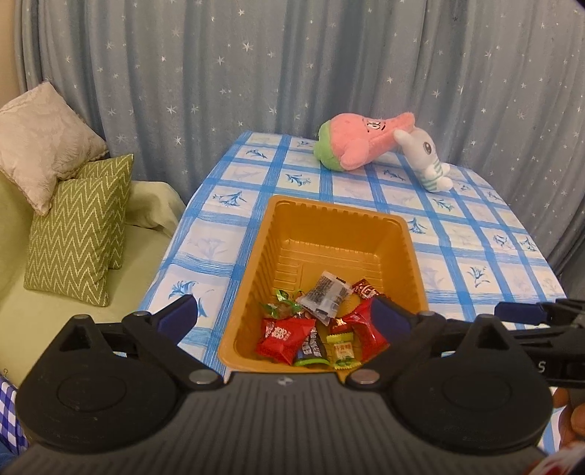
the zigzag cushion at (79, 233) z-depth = 23.6 inches
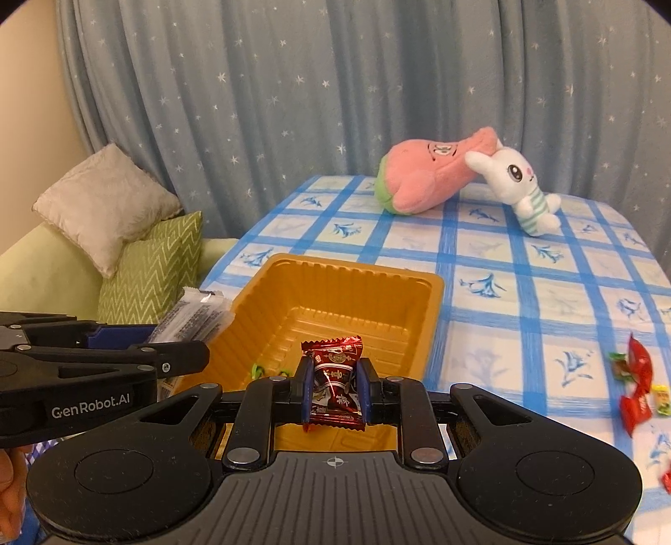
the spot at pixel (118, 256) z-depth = 31.8 inches
